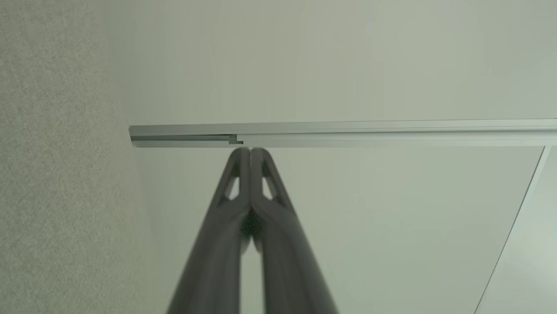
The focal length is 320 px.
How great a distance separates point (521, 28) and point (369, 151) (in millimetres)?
400

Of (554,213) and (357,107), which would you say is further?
(554,213)

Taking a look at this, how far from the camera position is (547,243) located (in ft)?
2.985

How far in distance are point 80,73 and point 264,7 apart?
0.432m

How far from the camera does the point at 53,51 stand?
0.716 feet

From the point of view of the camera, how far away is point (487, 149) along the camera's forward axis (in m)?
0.802

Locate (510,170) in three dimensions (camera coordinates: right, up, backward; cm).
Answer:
(58.4, -3.2, -83.2)

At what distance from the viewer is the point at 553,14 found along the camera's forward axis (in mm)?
648

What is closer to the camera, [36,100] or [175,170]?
[36,100]

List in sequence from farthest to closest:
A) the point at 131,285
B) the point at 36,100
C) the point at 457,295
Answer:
1. the point at 457,295
2. the point at 131,285
3. the point at 36,100

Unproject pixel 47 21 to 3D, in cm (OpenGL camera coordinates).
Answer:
(-16.7, 9.8, -21.1)

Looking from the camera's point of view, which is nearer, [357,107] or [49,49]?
[49,49]

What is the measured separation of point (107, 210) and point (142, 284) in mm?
131

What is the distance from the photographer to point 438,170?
823mm

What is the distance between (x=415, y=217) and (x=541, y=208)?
1.057ft

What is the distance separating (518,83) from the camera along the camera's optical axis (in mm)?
720

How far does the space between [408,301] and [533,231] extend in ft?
1.308

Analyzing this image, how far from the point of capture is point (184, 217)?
2.758 feet

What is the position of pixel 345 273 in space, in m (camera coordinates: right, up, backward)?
(0.194, -0.334, -0.958)

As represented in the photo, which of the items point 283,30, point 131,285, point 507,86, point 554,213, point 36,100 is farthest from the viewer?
point 554,213

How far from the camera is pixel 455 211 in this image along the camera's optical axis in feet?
2.870

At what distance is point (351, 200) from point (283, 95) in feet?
1.112

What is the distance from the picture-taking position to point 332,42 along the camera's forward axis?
64.6cm
